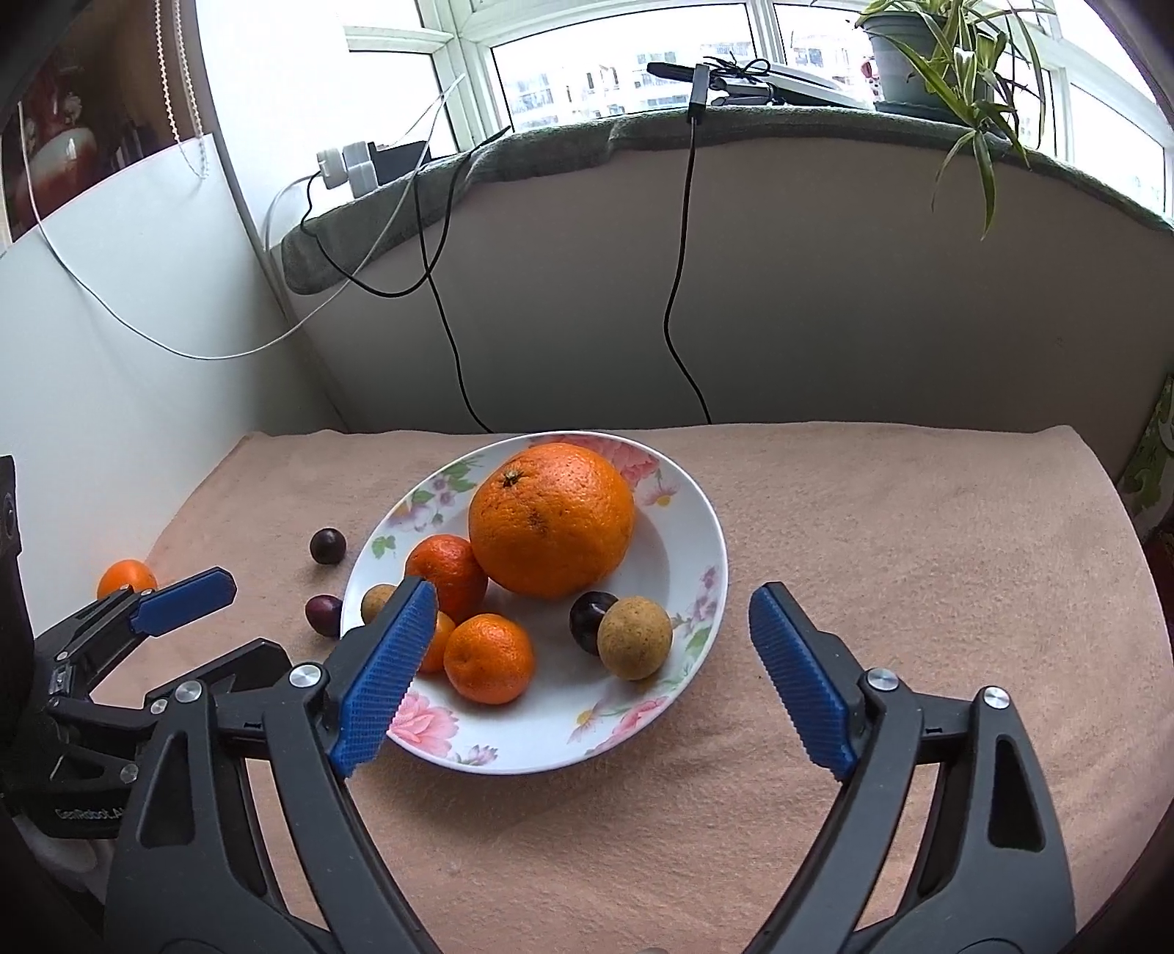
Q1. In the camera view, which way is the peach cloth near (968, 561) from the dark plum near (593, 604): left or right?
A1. right

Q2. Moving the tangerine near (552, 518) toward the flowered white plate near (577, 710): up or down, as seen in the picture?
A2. down

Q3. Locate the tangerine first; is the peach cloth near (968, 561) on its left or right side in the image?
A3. right

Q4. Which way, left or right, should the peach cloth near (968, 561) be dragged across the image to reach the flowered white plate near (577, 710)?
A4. left

